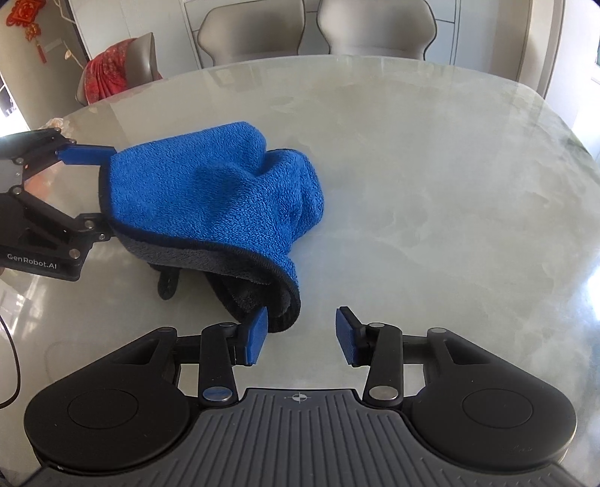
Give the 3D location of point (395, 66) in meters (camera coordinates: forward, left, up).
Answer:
(0.435, -0.180, 0.355)

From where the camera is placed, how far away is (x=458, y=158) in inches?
10.48

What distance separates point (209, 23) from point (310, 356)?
124.5cm

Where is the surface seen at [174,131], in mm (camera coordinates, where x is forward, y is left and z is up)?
(367, 194, 179)

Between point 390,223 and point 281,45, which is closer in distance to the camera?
point 390,223

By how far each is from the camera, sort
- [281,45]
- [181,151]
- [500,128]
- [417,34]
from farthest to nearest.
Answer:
[281,45] > [417,34] > [500,128] > [181,151]

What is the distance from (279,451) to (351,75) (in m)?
0.509

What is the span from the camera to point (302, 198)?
7.73 inches

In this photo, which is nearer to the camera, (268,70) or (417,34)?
(268,70)

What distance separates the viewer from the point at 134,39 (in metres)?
0.759

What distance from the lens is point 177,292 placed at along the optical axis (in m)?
0.208

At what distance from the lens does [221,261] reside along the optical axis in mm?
157

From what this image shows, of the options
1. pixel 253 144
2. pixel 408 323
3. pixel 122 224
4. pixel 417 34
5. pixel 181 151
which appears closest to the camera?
pixel 122 224

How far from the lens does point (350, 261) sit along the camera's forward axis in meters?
0.209

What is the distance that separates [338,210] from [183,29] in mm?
1442

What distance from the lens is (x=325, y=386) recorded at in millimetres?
160

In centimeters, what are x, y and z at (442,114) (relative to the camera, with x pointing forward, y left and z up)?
(32.2, -19.6, 18.8)

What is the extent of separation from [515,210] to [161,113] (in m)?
0.555

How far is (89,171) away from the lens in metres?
0.355

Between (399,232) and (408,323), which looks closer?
(408,323)

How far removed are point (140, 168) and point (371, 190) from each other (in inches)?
7.71

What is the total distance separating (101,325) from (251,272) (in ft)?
0.529

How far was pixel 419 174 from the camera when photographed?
25.5cm
